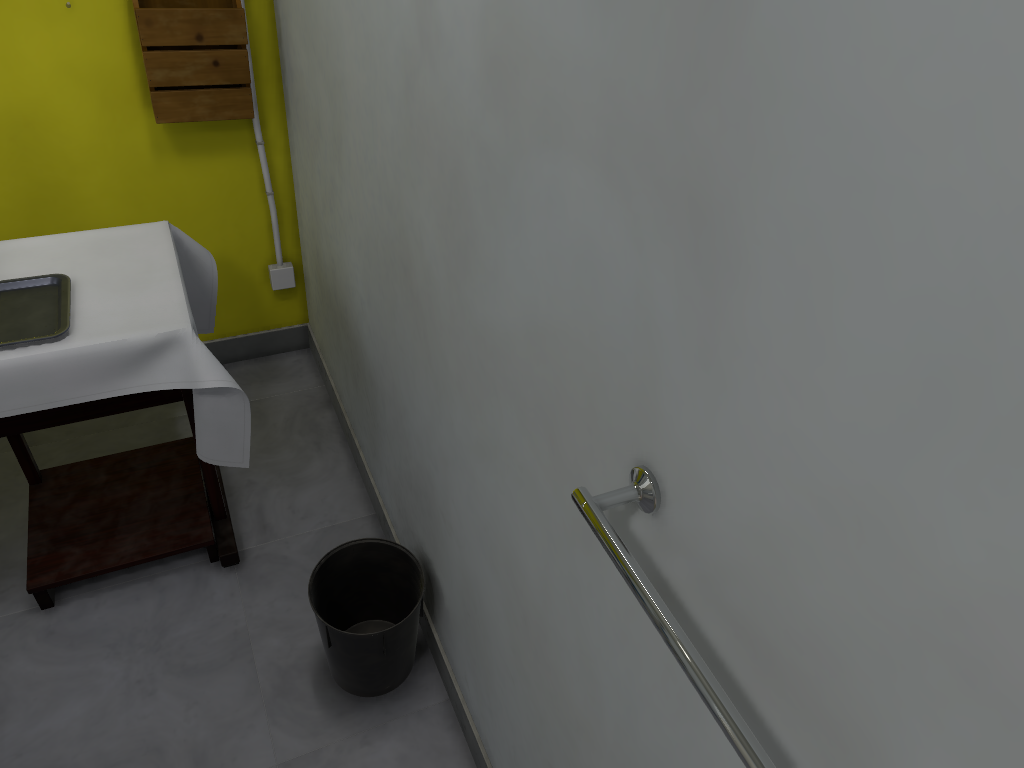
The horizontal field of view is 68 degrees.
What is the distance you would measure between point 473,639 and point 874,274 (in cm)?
122.9

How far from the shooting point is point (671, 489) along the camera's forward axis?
27.83 inches

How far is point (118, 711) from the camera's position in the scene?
1.707 metres

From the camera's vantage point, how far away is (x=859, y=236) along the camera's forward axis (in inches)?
17.84

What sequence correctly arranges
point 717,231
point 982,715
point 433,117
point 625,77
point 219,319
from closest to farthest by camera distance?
point 982,715, point 717,231, point 625,77, point 433,117, point 219,319

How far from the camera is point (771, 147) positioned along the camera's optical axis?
503 mm

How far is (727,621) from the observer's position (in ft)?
2.191

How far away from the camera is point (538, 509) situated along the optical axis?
3.377 ft

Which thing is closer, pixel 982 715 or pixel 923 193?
pixel 923 193

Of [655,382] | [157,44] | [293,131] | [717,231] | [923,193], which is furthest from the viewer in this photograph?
[293,131]

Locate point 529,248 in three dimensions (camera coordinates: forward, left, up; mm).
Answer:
(881, -20, 156)

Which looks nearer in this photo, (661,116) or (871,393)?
(871,393)

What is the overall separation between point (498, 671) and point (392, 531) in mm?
714

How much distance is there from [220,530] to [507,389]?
4.316 ft

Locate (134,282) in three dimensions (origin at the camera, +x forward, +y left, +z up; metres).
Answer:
(1.665, 0.822, 0.221)

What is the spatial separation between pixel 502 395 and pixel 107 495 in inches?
58.01

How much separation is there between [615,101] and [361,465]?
174.6 centimetres

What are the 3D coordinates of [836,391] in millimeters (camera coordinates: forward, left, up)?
(495, -210, -5)

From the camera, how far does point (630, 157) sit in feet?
2.148

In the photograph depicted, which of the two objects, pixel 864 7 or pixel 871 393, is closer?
pixel 864 7

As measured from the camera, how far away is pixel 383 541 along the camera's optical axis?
1.761 meters

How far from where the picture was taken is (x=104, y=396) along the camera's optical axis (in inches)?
61.30

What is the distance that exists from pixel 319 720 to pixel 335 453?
0.846 m
